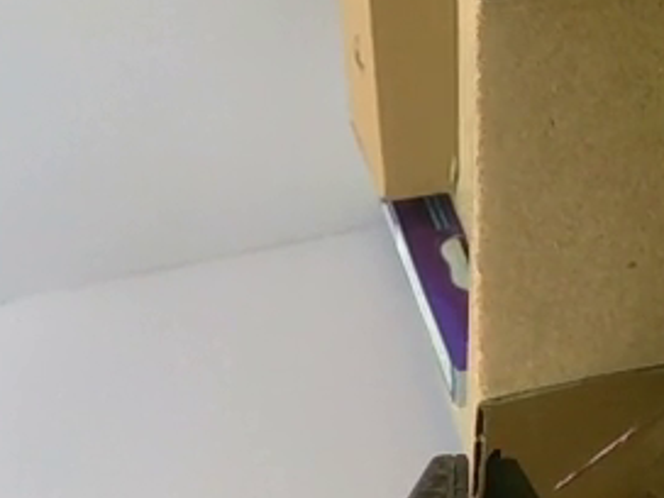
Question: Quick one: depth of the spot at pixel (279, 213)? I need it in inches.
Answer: 38.5 in.

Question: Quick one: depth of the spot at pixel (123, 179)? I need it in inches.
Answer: 34.7 in.

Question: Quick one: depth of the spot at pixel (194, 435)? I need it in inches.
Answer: 36.6 in.

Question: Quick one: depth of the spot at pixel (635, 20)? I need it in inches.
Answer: 5.6 in.

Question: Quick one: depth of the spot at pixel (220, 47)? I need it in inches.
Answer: 30.3 in.

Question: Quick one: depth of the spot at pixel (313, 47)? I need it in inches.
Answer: 31.0 in.

